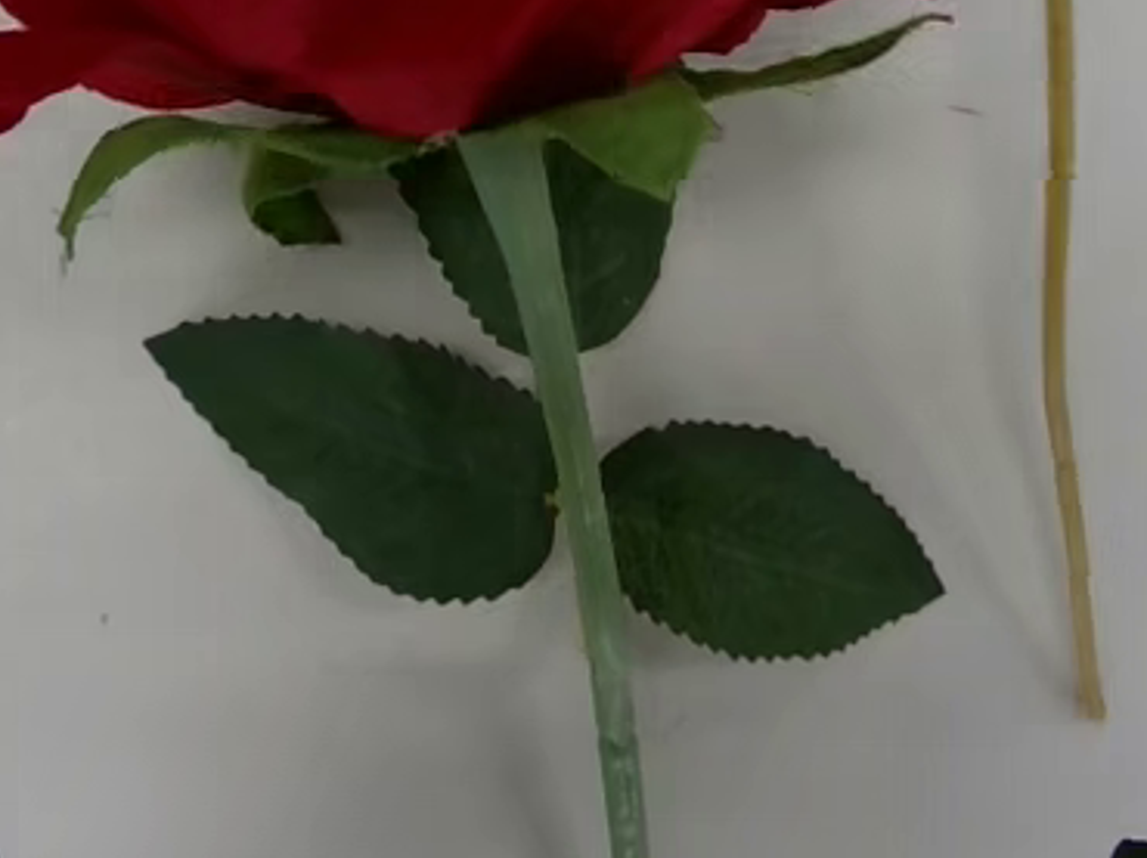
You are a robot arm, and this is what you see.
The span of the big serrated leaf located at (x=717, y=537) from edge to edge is 0.03m.
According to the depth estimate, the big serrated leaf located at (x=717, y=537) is 0.17m from the camera.
